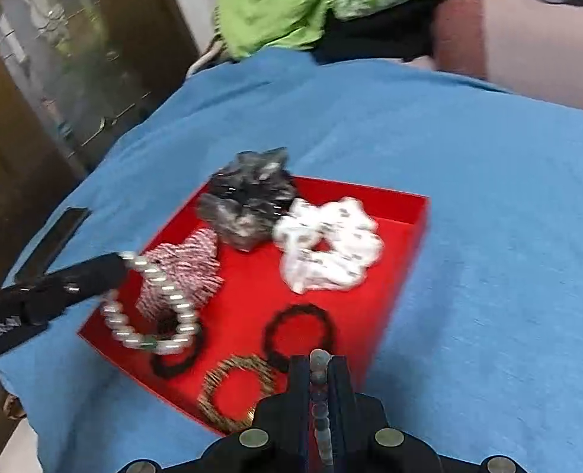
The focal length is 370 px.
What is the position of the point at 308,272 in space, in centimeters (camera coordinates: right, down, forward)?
(1.3, 2.7, 27.5)

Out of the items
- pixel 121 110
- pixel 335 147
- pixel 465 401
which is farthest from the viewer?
pixel 121 110

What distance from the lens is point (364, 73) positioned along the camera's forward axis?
56.6 centimetres

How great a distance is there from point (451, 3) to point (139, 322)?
639 millimetres

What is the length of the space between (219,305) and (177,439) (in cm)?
11.8

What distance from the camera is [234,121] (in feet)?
1.84

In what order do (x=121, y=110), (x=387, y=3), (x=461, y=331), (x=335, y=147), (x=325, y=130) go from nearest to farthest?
(x=461, y=331), (x=335, y=147), (x=325, y=130), (x=387, y=3), (x=121, y=110)

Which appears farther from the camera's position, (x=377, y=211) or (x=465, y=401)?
(x=377, y=211)

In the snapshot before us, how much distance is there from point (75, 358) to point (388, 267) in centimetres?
31.2

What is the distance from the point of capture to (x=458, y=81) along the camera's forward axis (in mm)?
496

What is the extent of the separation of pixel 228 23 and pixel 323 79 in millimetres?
333

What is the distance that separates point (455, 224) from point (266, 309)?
181 mm

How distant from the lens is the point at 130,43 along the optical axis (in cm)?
94.8

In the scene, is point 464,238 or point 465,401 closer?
point 465,401

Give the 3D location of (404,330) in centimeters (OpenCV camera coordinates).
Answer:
(8.0, 6.6, 24.3)

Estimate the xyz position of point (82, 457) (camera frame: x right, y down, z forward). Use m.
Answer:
(-0.182, 0.181, 0.228)

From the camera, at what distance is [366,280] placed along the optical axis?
27.9 centimetres

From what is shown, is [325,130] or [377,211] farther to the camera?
[325,130]

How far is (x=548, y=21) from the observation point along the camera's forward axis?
371 mm

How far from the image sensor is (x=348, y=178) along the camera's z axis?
1.261ft

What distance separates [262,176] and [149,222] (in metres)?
0.18

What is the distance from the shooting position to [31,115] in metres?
0.76

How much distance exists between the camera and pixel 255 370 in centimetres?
24.2
